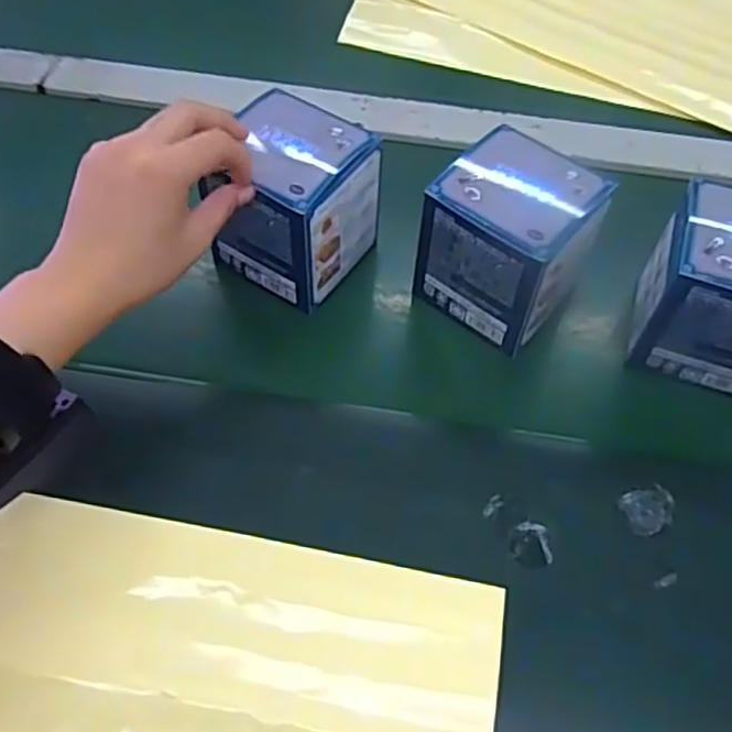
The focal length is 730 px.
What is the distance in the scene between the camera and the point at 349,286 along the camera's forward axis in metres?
0.544

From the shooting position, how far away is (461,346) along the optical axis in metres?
0.559

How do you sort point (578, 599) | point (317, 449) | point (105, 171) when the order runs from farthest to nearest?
point (317, 449) > point (578, 599) > point (105, 171)

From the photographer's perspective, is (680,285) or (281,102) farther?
(281,102)

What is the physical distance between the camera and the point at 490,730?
0.340 meters

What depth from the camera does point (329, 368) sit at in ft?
1.801

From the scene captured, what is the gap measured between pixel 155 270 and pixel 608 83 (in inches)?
16.61

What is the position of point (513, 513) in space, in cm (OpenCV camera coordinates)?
(8.1, 8.1, 40.0)

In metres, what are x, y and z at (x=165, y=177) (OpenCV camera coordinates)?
(-0.096, -0.090, 0.350)

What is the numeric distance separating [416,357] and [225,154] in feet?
0.797

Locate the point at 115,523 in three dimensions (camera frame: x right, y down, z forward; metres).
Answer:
(-0.142, 0.089, 0.418)

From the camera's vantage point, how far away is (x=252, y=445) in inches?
20.72

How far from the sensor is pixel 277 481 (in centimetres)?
53.2

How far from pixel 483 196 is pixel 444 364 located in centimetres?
18.0

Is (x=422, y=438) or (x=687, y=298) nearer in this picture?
(x=687, y=298)

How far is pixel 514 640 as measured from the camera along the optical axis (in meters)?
0.363

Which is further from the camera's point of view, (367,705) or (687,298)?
(687,298)

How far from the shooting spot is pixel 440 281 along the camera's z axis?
457mm

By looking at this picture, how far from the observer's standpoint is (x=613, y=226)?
20.12 inches

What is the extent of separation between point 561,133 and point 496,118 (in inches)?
2.08

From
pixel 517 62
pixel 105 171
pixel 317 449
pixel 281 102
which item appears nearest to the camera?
pixel 105 171

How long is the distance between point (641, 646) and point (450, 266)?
0.230 metres

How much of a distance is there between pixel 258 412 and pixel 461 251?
0.198 metres
